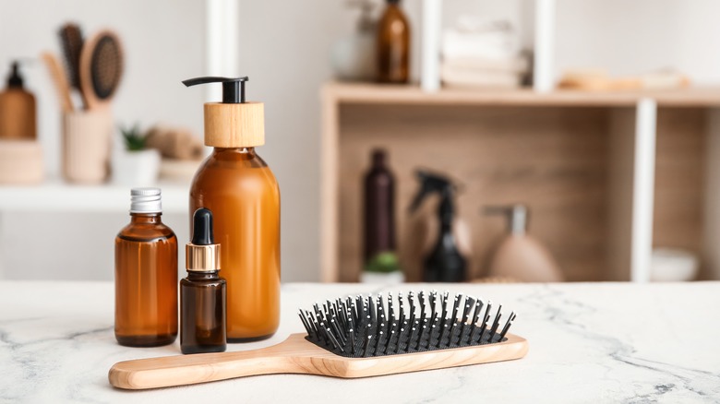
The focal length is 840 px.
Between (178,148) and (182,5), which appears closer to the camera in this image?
(178,148)

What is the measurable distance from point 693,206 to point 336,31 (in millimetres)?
1097

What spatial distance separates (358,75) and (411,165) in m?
0.35

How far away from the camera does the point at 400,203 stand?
7.56 feet

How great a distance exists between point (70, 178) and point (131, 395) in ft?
4.53

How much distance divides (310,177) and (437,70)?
0.61m

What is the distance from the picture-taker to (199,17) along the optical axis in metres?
2.35

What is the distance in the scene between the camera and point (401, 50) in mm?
2004

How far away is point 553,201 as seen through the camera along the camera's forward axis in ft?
7.64

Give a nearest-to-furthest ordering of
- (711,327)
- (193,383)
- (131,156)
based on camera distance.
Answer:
(193,383) → (711,327) → (131,156)

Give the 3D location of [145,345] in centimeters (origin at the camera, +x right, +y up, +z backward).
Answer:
(-19, -13, -75)

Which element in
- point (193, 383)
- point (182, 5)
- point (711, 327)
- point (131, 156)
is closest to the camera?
point (193, 383)

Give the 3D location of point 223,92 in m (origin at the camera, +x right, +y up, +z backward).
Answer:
(-0.12, 0.10, -0.76)

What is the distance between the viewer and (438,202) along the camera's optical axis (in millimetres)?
2211

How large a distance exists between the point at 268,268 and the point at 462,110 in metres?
1.61

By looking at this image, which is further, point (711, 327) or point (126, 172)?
point (126, 172)

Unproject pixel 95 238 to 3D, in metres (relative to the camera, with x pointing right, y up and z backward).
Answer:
(-0.77, -0.11, -2.45)

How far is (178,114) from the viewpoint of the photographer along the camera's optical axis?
92.6 inches

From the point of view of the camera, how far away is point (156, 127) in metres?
2.00

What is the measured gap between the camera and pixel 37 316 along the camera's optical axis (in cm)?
86

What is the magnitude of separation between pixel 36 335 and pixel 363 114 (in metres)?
1.57

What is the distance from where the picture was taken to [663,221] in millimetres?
2320
